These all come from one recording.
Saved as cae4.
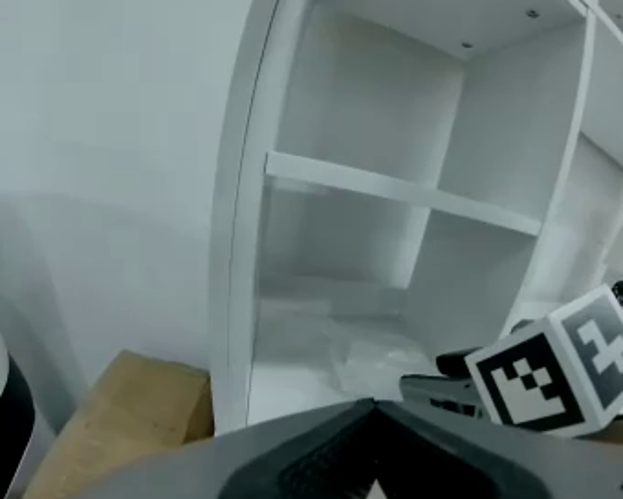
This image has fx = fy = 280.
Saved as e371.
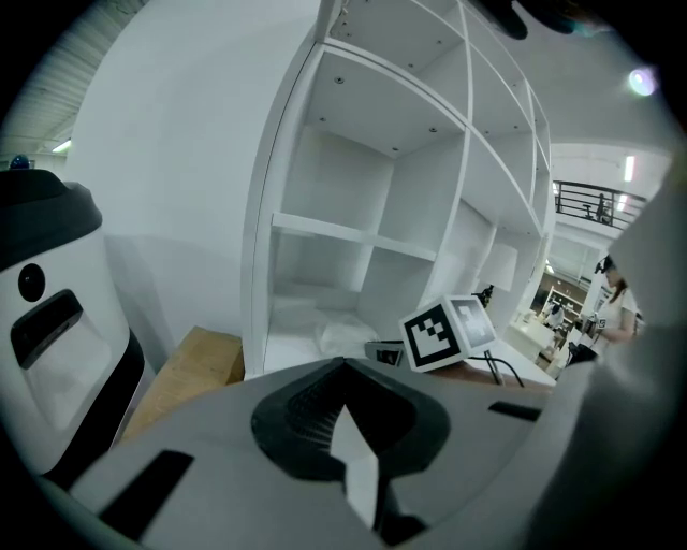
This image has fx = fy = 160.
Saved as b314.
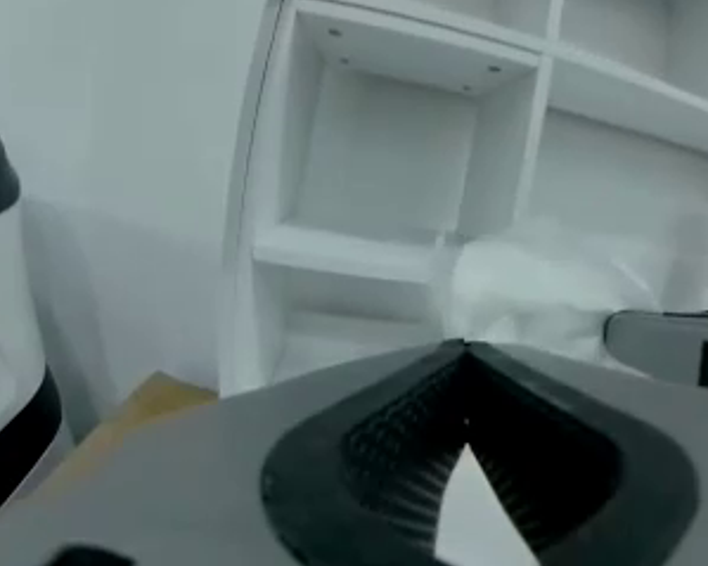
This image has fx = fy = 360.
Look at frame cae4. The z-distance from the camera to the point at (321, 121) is 403 mm.
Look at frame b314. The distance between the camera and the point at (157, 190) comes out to 475 mm.
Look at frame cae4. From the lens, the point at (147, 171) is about 420 mm away.
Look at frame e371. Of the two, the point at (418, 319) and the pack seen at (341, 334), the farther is the pack seen at (341, 334).
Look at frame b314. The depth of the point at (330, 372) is 103 mm.
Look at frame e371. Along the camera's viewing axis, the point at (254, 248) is 171 mm out.
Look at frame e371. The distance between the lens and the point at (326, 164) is 371 mm.
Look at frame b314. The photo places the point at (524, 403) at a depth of 84 mm.
